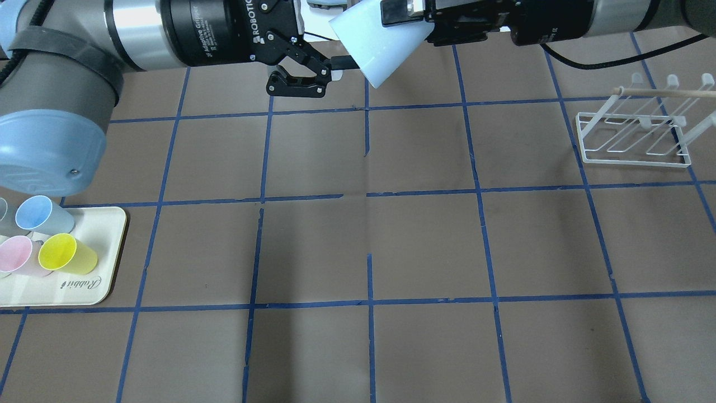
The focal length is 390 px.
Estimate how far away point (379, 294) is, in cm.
79.4
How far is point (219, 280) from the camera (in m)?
0.827
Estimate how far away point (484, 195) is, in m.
0.867
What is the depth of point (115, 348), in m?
0.773
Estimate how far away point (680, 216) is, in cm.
82.7
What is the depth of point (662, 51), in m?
1.051
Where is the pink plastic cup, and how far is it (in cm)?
(15, 251), 82.1 cm
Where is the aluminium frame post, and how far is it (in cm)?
(349, 3), 38.1 cm
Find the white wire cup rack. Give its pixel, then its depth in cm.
(655, 132), 89.0 cm
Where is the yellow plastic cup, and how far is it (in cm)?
(64, 253), 82.7 cm
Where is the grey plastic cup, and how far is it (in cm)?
(9, 226), 83.6 cm
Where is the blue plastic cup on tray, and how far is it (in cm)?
(39, 213), 86.4 cm
